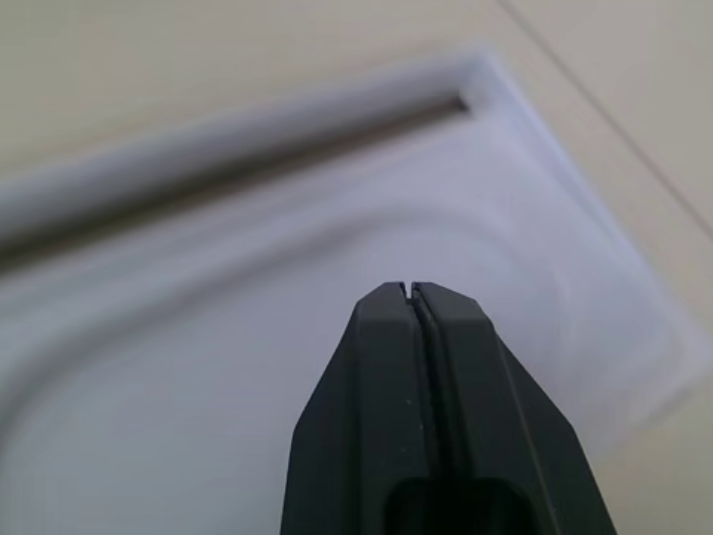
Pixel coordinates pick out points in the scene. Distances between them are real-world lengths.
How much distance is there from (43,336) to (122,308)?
13mm

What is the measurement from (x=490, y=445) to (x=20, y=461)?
0.237 feet

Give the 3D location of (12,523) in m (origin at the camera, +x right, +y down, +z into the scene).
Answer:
(-0.050, 0.037, 0.085)

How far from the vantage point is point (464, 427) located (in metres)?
0.06

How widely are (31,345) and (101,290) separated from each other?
1.5cm

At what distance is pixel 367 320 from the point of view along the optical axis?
0.07 m

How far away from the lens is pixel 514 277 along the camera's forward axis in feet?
0.43

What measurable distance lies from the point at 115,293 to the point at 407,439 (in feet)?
0.22

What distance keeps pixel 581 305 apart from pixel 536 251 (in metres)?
0.02

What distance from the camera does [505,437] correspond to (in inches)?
2.39

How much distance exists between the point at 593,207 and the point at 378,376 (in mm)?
124

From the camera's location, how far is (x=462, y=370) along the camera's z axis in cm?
6.7

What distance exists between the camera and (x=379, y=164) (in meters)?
0.14

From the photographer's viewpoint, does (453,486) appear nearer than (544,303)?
Yes

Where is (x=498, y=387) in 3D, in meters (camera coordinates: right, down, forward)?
(0.016, 0.013, 0.066)

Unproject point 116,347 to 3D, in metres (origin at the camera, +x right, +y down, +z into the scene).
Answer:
(-0.041, 0.014, 0.100)

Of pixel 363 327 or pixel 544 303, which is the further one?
pixel 544 303

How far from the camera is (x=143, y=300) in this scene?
0.342ft

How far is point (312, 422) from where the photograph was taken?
6.6 cm

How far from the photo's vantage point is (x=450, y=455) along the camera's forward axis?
0.06 m
